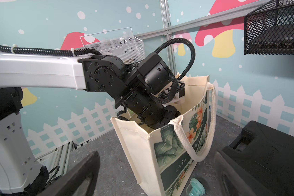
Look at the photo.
Relative to the end effector, the teal hourglass near (x=194, y=190) falls on the right.
In the eye-in-hand camera, the up/down gap between the gripper's aim and the teal hourglass near (x=194, y=190) is 0.285 meters down.
